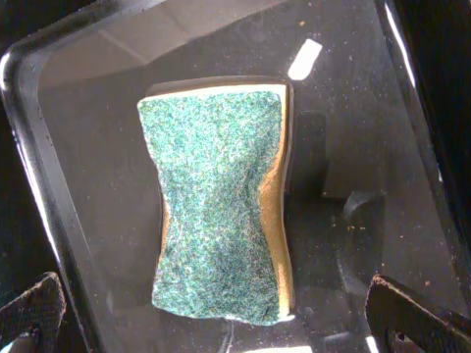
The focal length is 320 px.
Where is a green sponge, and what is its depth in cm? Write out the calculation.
Location: (216, 197)
Edges: (209, 94), (209, 317)
Span in the image = 317 - 94 = 223 px
True span ≈ 8.6 cm
Depth = focal length · true span / span in the image = 320 · 8.6 / 223 = 12.3 cm
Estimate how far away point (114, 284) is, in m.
0.161
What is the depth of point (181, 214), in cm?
12.5
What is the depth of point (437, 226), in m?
0.125
